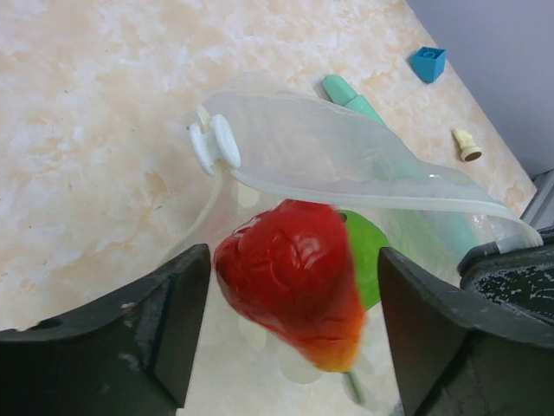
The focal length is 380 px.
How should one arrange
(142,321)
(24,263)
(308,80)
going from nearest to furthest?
(142,321)
(24,263)
(308,80)

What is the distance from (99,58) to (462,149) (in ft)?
1.34

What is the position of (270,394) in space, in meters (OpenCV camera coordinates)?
(-0.005, 0.143, 0.287)

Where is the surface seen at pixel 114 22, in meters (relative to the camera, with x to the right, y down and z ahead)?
(-0.136, -0.156, 0.317)

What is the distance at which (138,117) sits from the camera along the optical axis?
0.995 feet

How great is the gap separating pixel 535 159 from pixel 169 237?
54.8 cm

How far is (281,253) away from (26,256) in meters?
0.20

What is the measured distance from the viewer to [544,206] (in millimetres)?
507

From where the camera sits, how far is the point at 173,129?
0.31 meters

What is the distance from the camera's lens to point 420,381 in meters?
0.10

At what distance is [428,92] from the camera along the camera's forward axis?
46.7 centimetres

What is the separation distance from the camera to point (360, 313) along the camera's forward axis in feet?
0.51

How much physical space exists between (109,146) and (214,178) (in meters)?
0.08

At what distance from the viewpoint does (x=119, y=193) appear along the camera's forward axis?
281mm

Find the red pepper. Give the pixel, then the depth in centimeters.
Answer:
(290, 290), 13.3 centimeters

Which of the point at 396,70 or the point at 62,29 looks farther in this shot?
the point at 396,70

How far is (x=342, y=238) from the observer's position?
144 mm

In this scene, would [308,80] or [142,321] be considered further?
[308,80]
